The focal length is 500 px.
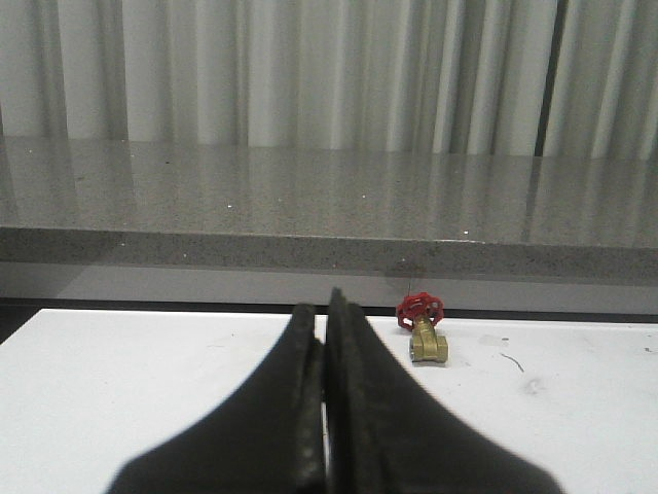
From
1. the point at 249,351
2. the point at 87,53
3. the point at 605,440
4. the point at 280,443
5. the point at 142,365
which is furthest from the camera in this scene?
the point at 87,53

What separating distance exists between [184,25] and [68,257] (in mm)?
712

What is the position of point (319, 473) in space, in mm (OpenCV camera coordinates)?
(-1, 30, 61)

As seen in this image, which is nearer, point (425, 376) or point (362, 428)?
point (362, 428)

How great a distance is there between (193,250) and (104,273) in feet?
0.351

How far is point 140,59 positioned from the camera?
3.618ft

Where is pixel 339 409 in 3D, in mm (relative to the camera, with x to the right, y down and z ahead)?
(2, 33, 90)

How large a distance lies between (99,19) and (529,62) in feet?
3.125

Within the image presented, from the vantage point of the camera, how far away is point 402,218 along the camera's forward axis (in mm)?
641

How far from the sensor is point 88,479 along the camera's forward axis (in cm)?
34.4

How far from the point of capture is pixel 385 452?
0.063 m

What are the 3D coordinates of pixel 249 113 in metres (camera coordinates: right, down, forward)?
(-0.187, -0.256, 1.175)

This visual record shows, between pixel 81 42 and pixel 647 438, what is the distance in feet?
3.919

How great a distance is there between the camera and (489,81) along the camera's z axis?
1.150m

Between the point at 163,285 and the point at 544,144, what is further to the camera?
the point at 544,144

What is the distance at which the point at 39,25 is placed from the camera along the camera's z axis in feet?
3.644

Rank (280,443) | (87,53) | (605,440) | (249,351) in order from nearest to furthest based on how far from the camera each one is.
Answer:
1. (280,443)
2. (605,440)
3. (249,351)
4. (87,53)

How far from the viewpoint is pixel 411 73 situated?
1142 millimetres

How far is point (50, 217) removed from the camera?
593mm

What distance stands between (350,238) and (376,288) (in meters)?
0.073

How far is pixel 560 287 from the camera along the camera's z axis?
59.1 centimetres

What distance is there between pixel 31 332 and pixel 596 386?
0.558 metres

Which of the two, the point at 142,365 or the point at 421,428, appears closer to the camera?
the point at 421,428
